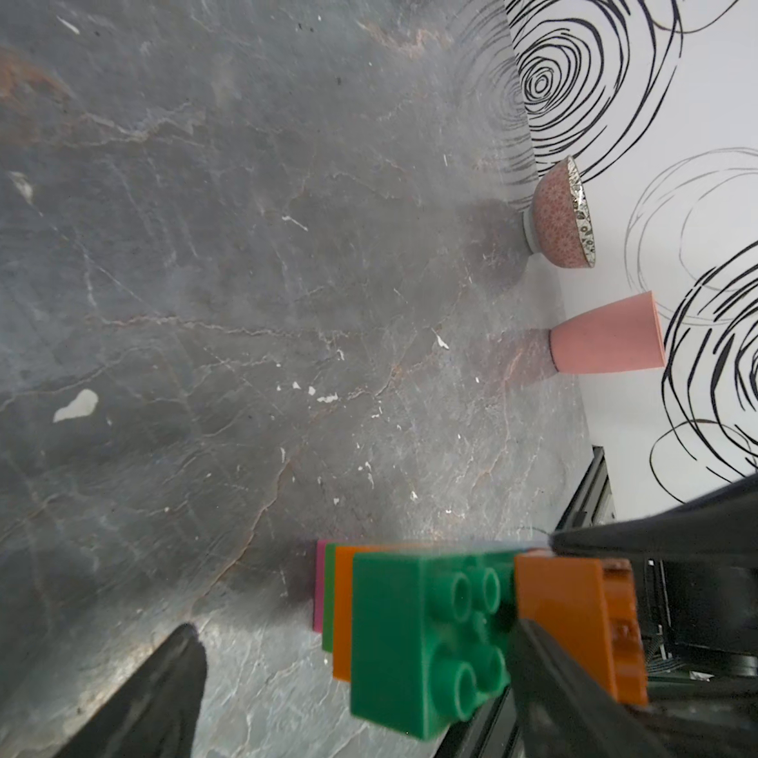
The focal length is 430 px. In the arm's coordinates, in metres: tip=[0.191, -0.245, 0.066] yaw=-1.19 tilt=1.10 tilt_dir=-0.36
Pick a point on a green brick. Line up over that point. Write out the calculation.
Green brick: pixel (410, 636)
Spot straight below the gripper: (354, 636)
Gap right in the picture ≈ 0.003 m
Gap up in the picture ≈ 0.001 m
Picture right, in the arm's axes = (cos(yaw), sin(yaw)) = (cos(-1.19), sin(-1.19)) = (0.372, -0.928)
Picture up, in the arm's axes = (-sin(yaw), cos(yaw)) = (0.928, 0.372)
Move = gap right * picture right + gap up * picture up = 0.003 * (0.372, -0.928) + 0.001 * (0.928, 0.372) = (0.002, -0.002) m
New position = tip + move = (0.191, -0.245) + (0.002, -0.002) = (0.193, -0.247) m
Distance to move = sqrt(0.002^2 + (-0.002)^2) = 0.003 m
Lined up to begin with (within 0.02 m)? 0.003 < 0.02, so yes
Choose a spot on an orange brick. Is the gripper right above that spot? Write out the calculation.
Orange brick: pixel (579, 615)
Spot straight below the gripper: (354, 636)
Gap right in the picture ≈ 0.032 m
Gap up in the picture ≈ 0.004 m
Picture right, in the arm's axes = (cos(yaw), sin(yaw)) = (cos(-1.19), sin(-1.19)) = (0.372, -0.928)
Picture up, in the arm's axes = (-sin(yaw), cos(yaw)) = (0.928, 0.372)
Move = gap right * picture right + gap up * picture up = 0.032 * (0.372, -0.928) + 0.004 * (0.928, 0.372) = (0.016, -0.028) m
New position = tip + move = (0.191, -0.245) + (0.016, -0.028) = (0.207, -0.273) m
Distance to move = sqrt(0.016^2 + (-0.028)^2) = 0.032 m
Lined up (within 0.02 m)? 0.032 >= 0.02, so no
